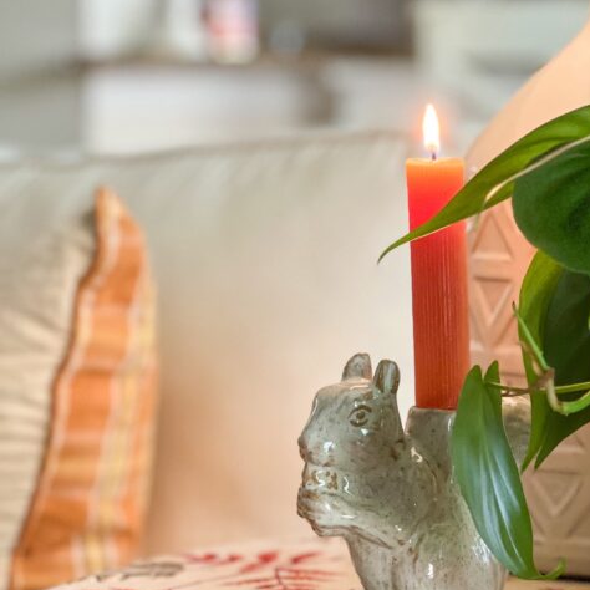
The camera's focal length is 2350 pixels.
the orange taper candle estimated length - 0.120 m
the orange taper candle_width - 0.021 m
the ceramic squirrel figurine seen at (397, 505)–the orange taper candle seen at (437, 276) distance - 0.093 m
